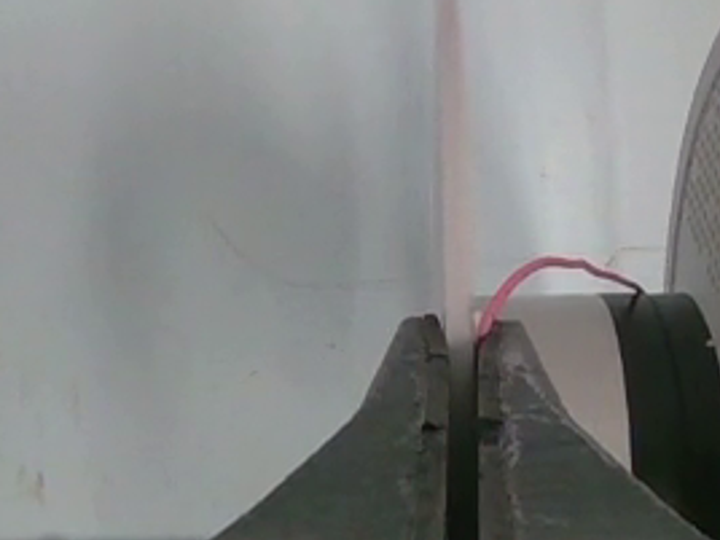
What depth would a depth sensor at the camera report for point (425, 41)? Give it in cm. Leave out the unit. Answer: 40.8
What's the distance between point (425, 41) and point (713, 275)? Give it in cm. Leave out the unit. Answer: 22.0
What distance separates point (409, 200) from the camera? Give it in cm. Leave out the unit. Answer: 40.1
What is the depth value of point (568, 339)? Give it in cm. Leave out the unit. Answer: 19.5
